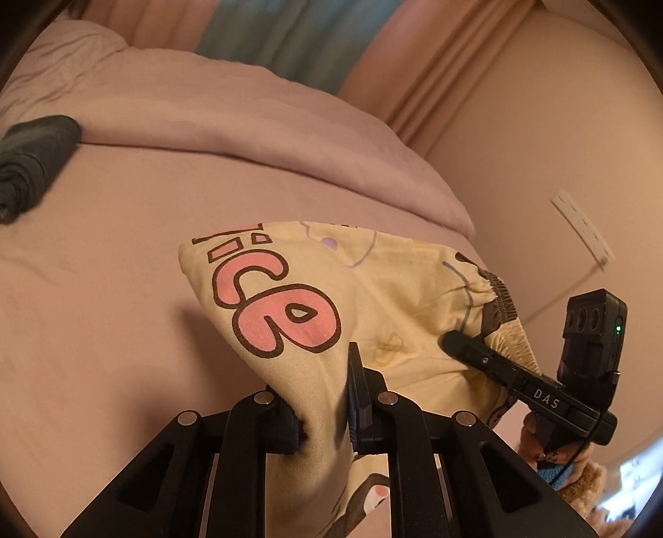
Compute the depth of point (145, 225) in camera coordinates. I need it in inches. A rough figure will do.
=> About 11 inches from the camera.
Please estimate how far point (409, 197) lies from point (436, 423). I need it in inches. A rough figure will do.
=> Looks like 29 inches.
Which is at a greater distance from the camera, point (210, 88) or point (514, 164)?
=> Point (514, 164) is farther.
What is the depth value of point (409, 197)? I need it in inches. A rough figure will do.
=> Approximately 28 inches.
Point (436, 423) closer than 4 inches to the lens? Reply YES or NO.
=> YES
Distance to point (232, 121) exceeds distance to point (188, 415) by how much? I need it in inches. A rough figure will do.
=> Approximately 15 inches.
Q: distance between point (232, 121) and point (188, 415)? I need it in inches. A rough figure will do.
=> Looks like 22 inches.
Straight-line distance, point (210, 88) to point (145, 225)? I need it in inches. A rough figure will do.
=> They're about 23 inches apart.
